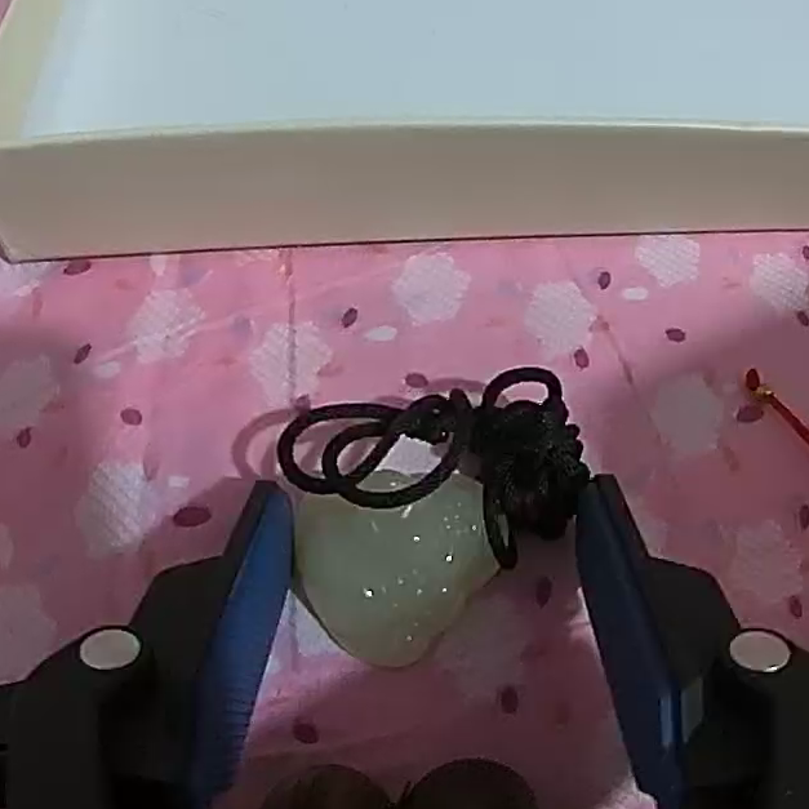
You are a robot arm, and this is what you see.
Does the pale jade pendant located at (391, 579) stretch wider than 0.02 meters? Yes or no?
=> yes
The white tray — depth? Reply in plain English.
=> Roughly 0.210 meters.
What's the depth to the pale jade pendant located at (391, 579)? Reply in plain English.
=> 0.117 meters, roughly.
